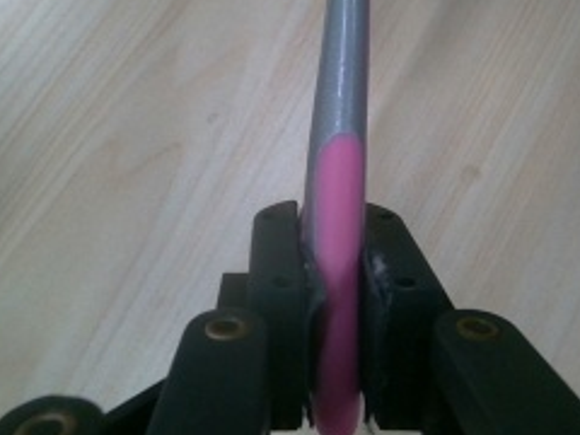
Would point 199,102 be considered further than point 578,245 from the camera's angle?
Yes

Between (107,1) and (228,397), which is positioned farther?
(107,1)

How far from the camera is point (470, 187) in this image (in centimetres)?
16.5

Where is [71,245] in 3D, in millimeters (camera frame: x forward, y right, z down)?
(169, -72, 9)

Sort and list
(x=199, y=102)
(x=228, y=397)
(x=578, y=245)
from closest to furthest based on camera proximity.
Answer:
1. (x=228, y=397)
2. (x=578, y=245)
3. (x=199, y=102)

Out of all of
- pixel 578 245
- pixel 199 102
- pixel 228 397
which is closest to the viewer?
pixel 228 397

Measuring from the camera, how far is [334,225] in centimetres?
7.3

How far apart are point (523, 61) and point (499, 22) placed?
0.054 ft

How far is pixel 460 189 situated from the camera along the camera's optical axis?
0.542ft

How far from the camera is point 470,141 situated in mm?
169

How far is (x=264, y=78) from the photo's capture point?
0.180 m

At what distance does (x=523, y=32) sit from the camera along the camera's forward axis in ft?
0.582

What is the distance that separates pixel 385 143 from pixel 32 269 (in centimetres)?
12.2

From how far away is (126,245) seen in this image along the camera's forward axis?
6.61 inches

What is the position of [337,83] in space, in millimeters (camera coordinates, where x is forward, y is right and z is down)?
(73, 6, -19)

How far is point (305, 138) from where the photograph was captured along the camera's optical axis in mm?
173

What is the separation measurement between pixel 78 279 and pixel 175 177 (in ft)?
0.148

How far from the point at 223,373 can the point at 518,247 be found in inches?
4.85

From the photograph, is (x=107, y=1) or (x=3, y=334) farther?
(x=107, y=1)

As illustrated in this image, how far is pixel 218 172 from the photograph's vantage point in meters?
0.172

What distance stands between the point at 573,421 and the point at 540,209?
118 mm

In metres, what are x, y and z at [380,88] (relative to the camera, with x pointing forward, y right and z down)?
(0.176, 0.030, -0.043)

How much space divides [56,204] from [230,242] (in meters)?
0.061
